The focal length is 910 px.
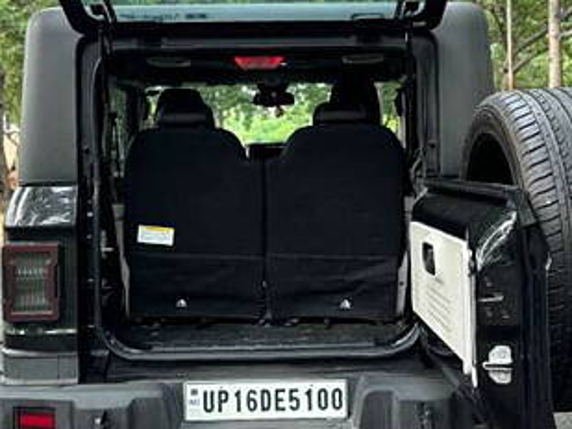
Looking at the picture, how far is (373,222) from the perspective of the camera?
143 inches

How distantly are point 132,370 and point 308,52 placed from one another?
132cm

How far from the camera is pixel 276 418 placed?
9.59ft

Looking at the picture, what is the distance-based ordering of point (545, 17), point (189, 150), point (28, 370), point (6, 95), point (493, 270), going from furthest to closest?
point (545, 17), point (6, 95), point (189, 150), point (28, 370), point (493, 270)

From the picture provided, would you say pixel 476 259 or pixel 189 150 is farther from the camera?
pixel 189 150

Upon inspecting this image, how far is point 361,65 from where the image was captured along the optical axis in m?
3.88

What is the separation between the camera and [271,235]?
367 centimetres

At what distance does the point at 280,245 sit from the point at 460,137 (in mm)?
849

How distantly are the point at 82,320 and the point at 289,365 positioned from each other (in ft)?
2.31

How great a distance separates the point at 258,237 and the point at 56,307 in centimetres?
99

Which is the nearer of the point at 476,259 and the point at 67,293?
the point at 476,259

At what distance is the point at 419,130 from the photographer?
137 inches

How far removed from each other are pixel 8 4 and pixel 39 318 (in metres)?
16.2

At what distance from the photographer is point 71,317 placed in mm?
2970

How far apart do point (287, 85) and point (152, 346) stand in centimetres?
171

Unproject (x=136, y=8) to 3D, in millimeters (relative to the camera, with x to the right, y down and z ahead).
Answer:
(-538, -741, 3247)

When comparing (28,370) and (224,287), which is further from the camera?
(224,287)

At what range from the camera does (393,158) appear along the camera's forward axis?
364 cm

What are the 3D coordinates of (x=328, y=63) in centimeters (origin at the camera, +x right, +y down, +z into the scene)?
(18, -64, 385)

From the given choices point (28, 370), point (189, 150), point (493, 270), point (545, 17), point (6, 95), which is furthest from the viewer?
point (545, 17)

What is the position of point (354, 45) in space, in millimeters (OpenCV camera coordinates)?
(251, -621, 3313)

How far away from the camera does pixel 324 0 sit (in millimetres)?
3329

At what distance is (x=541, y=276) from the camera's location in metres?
2.34
